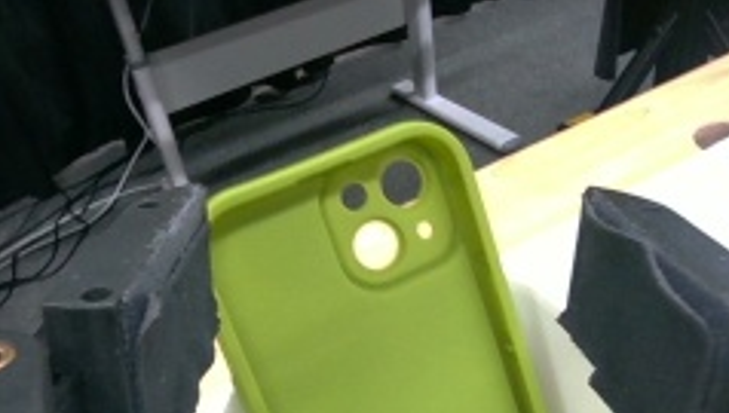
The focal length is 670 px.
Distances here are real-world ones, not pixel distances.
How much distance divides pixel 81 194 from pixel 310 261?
184.9 cm

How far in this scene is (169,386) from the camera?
0.085 metres

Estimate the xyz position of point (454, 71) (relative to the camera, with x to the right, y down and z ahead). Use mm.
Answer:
(276, -411, 2098)

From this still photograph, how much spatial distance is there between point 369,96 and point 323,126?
211mm

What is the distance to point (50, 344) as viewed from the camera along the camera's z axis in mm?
73

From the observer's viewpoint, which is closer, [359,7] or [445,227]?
[445,227]

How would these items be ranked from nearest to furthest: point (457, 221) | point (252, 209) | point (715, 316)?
1. point (715, 316)
2. point (252, 209)
3. point (457, 221)

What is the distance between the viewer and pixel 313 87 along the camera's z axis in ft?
7.156

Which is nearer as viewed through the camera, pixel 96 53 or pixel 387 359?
pixel 387 359

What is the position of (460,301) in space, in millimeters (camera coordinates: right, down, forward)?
(27, 26, 184)

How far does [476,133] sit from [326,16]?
1.640 feet

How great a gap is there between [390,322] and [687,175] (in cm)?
27.9

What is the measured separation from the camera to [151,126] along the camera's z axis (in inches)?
62.54

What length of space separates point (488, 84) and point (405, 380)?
6.215 feet

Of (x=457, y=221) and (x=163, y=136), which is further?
(x=163, y=136)

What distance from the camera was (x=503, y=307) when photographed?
181mm

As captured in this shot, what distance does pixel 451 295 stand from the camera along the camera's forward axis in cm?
18.3

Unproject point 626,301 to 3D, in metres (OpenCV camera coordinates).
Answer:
(0.037, 0.013, 0.093)

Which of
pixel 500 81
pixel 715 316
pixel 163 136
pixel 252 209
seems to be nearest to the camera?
pixel 715 316

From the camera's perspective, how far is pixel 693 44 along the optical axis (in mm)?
1479

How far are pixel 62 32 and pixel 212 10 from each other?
40.1cm

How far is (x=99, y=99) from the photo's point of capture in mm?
1898

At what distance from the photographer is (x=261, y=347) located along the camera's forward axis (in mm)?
164
